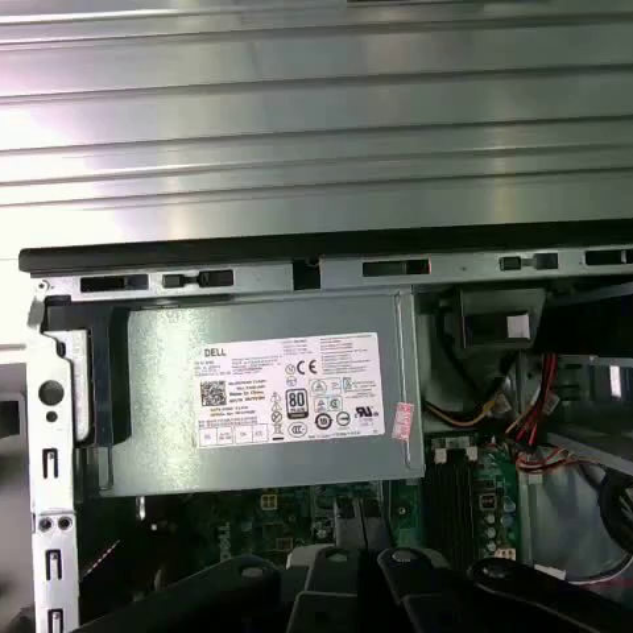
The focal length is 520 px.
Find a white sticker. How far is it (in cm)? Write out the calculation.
Pixel: (280, 389)
Edges: (192, 397), (380, 383)
Size in pixels = √((380 − 192)² + (397 − 383)²) = 189 px
Physical size ≈ 7.7 cm
Depth = focal length × physical size / size in pixels = 520 × 7.7 / 189 = 21.2 cm
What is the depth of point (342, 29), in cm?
38.6
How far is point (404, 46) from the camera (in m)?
0.39
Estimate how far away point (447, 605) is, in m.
0.09
